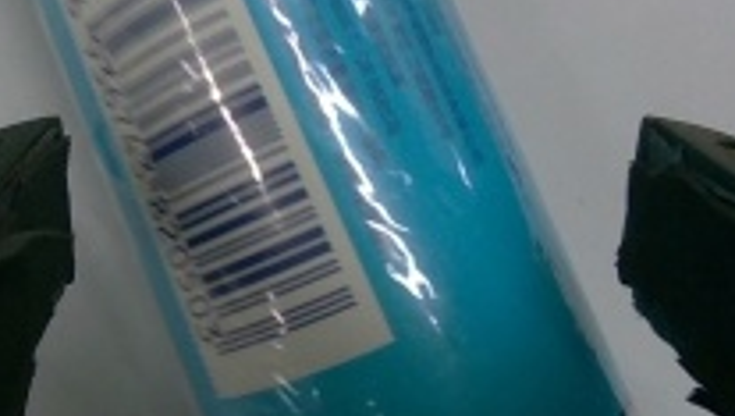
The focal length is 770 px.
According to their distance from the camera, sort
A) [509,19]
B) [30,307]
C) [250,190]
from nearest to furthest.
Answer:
[30,307] → [250,190] → [509,19]

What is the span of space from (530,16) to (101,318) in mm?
108

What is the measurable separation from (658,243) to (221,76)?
59 mm

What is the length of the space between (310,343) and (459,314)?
20mm

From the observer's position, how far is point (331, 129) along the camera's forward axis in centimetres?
10.5

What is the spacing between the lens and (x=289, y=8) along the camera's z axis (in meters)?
0.10

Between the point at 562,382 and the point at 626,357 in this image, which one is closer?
the point at 562,382

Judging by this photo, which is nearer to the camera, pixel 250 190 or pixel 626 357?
pixel 250 190

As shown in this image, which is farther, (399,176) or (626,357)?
(626,357)

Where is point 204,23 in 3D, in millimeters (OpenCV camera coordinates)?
(-23, -26, 104)

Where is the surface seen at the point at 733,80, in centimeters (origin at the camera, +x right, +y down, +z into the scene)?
(8.3, -3.0, 18.3)

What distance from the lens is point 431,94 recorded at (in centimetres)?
11.1

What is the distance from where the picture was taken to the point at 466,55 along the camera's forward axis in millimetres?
119

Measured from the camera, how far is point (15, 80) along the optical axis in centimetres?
14.3

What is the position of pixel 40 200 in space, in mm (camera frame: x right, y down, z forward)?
(-37, -1, 85)

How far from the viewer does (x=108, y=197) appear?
144mm

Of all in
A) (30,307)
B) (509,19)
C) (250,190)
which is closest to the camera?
(30,307)

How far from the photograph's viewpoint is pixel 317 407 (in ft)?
0.35

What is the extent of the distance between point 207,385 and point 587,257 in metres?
0.09

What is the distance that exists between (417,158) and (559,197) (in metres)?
0.07

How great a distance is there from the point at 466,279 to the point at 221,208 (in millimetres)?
35

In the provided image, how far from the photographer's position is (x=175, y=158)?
0.11 metres

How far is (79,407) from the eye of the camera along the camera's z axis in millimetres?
146
